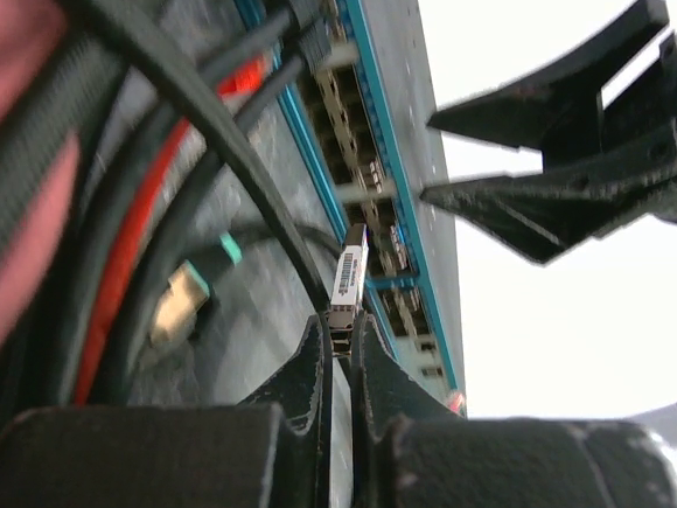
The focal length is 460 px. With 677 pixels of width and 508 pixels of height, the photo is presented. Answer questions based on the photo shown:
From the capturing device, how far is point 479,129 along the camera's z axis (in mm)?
277

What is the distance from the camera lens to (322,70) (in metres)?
0.184

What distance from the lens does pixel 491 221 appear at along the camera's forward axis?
257mm

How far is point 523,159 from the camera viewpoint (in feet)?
2.337

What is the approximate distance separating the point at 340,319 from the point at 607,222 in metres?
0.157

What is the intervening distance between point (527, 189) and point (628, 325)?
73.5 cm

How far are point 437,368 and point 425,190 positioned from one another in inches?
5.82

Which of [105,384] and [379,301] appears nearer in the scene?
[105,384]

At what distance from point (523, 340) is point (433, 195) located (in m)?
0.714

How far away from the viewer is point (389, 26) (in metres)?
0.224

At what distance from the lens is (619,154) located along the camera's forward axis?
19.5cm

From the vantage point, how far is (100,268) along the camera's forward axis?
84 millimetres

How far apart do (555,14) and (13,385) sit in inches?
29.34

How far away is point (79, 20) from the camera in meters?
0.071

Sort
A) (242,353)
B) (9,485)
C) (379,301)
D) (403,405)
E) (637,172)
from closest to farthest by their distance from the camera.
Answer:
(9,485)
(403,405)
(242,353)
(637,172)
(379,301)

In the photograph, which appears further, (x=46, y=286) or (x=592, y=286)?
(x=592, y=286)

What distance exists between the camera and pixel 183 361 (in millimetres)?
112

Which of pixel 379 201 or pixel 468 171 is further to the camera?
pixel 468 171

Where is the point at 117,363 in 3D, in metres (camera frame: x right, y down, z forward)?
(-0.039, 0.019, 0.081)

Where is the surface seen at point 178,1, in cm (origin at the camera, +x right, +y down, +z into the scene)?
(-4.5, -7.1, 13.1)

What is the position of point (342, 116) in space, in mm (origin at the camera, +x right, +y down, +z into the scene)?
(2, -59, 197)

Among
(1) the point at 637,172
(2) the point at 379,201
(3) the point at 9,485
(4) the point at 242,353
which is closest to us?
(3) the point at 9,485

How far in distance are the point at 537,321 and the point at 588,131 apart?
66.5cm
